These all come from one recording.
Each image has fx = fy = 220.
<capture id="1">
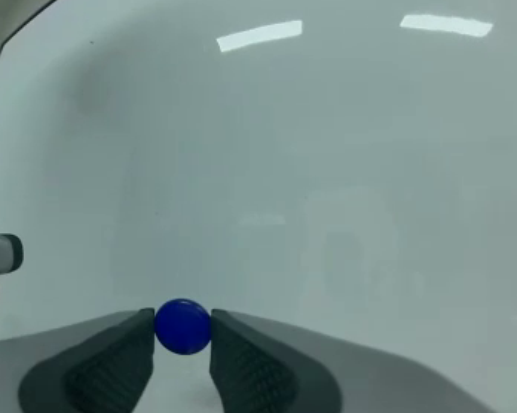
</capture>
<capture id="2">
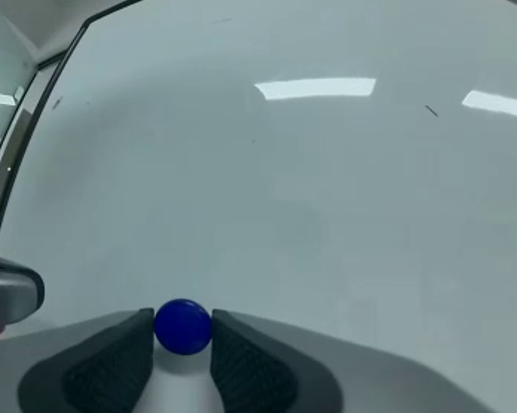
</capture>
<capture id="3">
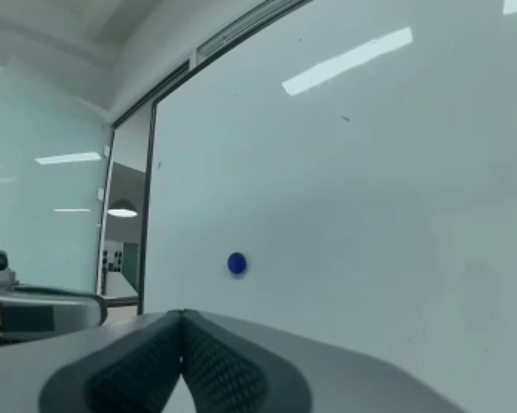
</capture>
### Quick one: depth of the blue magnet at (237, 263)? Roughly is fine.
~32 centimetres

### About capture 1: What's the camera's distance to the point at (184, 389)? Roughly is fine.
~17 centimetres

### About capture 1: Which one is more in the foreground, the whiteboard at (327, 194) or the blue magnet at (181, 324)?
the blue magnet

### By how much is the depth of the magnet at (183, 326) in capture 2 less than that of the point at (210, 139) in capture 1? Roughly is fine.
10 centimetres

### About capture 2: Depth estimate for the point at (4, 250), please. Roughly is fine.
~14 centimetres

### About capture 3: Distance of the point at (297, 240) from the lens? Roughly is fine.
~29 centimetres

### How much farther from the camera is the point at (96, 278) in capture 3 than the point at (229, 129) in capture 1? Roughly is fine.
102 centimetres

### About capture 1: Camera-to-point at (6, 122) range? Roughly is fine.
~22 centimetres

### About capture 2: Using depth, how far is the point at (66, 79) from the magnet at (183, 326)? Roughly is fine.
~33 centimetres

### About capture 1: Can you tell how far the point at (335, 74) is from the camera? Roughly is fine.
~19 centimetres

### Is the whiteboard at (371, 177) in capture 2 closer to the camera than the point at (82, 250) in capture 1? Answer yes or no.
yes

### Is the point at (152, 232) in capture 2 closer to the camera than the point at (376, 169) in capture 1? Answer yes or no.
yes

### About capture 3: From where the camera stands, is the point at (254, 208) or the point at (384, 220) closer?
the point at (384, 220)

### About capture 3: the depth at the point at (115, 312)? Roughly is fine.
~151 centimetres

